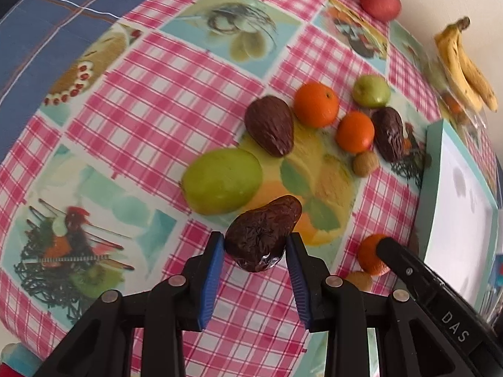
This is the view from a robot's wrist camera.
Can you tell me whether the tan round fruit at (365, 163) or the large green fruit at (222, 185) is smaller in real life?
the tan round fruit
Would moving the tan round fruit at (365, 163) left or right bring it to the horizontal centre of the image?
left
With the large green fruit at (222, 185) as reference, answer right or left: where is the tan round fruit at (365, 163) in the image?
right
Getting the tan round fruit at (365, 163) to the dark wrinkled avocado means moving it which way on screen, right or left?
left
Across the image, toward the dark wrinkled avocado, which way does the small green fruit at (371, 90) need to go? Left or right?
left
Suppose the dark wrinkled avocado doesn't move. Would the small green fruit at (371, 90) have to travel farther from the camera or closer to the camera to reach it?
closer
